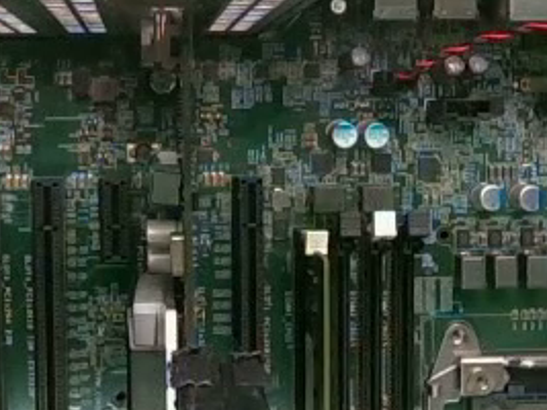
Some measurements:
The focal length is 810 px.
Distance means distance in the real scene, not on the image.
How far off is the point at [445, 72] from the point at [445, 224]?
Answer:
My estimate is 4.8 cm.
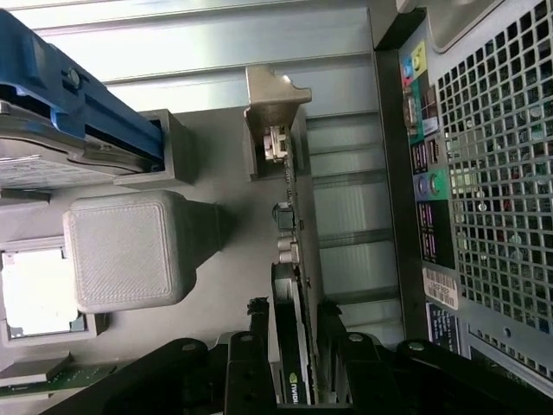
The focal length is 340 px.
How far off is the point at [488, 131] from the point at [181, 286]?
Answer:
My estimate is 13.5 cm.
